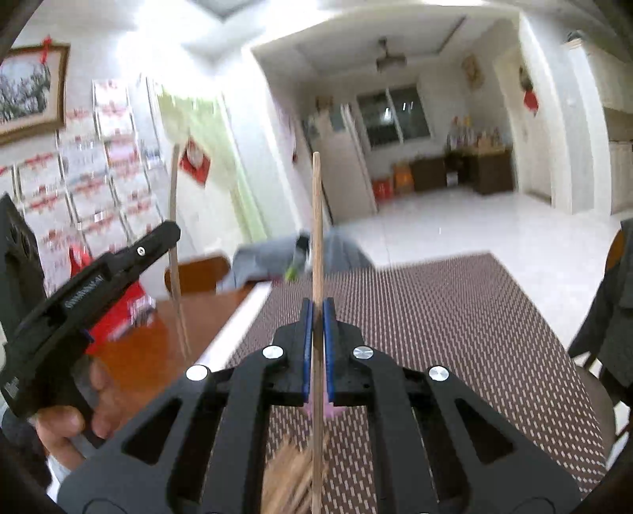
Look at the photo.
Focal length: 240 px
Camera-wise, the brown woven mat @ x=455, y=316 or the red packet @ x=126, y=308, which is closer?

The brown woven mat.

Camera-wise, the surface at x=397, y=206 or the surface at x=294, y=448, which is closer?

The surface at x=294, y=448.

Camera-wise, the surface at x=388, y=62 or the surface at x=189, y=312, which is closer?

The surface at x=189, y=312.

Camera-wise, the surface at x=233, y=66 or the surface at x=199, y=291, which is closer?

The surface at x=199, y=291.

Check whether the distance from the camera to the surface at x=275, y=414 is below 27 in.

Yep.

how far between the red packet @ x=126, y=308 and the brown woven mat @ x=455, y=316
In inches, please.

39.3 in.

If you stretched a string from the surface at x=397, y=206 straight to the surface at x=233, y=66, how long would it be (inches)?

121.0 in.

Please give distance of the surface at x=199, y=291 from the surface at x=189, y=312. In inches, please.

10.0 in.

